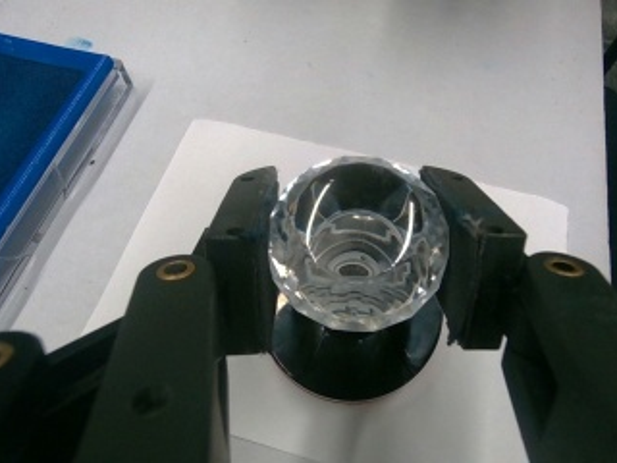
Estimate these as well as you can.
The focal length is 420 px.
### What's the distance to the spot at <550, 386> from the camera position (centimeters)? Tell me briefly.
The spot at <550, 386> has a depth from the camera of 7 cm.

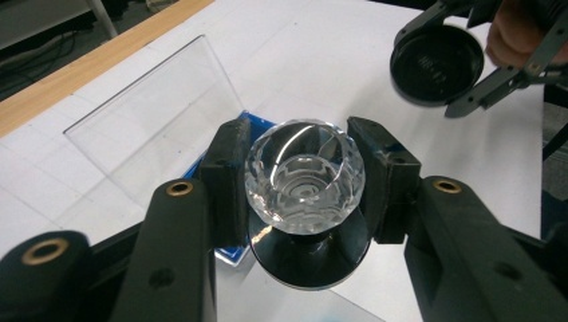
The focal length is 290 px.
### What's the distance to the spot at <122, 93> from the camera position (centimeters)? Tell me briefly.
The spot at <122, 93> has a depth from the camera of 21 cm.

